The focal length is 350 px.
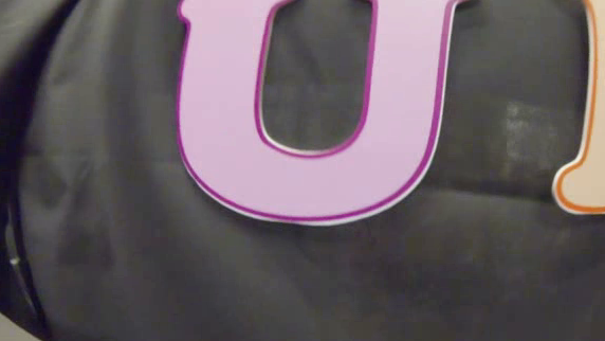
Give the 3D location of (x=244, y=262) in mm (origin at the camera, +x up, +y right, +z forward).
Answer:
(-107, -66, 358)

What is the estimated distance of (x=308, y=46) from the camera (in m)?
0.31

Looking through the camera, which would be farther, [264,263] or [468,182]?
[264,263]

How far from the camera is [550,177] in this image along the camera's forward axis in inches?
9.85

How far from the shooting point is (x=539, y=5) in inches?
9.35

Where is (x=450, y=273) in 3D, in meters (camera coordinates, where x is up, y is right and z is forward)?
(-0.111, 0.135, 0.289)

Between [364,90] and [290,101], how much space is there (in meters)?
0.07

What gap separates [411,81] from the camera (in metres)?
0.28

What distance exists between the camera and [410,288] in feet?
0.99

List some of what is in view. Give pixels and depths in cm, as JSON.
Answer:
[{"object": "black cloth wall", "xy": [486, 286], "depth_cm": 28.0}]

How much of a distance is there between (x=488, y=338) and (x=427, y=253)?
13.6 cm

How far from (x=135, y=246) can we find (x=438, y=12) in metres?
0.44

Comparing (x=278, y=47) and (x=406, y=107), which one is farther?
(x=278, y=47)

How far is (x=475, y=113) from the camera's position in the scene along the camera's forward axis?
26.5cm

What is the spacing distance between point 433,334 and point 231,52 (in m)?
0.39

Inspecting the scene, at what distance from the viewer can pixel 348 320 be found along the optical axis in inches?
12.92

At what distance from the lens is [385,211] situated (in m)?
0.30

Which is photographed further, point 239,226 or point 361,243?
point 239,226
